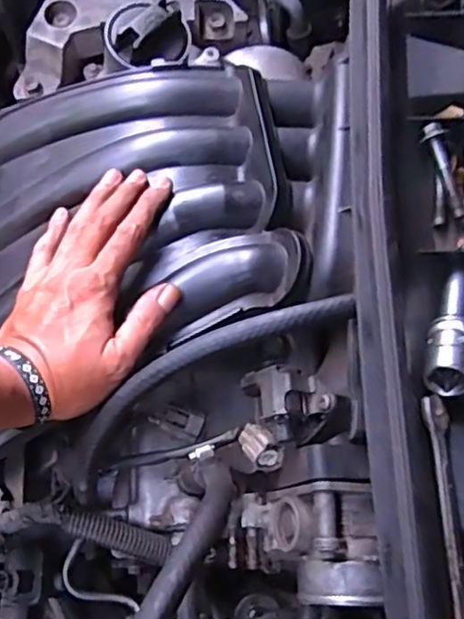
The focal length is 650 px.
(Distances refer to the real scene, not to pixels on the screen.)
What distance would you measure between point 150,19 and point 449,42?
25.6 cm

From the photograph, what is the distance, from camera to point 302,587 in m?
0.38

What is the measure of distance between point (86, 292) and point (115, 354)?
0.04 meters

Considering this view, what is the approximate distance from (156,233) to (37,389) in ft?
0.45

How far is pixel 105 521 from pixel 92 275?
0.18 m

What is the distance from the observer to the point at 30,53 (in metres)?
0.62

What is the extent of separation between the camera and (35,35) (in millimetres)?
609

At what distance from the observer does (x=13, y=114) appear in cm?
55.3

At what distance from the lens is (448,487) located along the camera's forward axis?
29.1 centimetres

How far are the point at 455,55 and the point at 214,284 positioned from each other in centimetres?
18.8

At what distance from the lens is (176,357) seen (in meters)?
0.38

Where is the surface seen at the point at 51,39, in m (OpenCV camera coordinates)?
(-0.168, -0.243, 0.612)

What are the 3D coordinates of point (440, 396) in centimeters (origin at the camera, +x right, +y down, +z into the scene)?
(9.5, 4.2, 30.7)

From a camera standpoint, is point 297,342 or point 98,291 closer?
point 98,291

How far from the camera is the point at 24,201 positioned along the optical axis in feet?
1.67

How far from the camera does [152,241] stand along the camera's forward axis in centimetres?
45.4

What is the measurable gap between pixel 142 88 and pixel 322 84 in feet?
0.44

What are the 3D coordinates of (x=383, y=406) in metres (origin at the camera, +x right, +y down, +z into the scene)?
(0.064, 0.044, 0.285)

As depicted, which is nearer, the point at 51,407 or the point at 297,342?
the point at 51,407

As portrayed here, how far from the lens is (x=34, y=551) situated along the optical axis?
49.6 cm
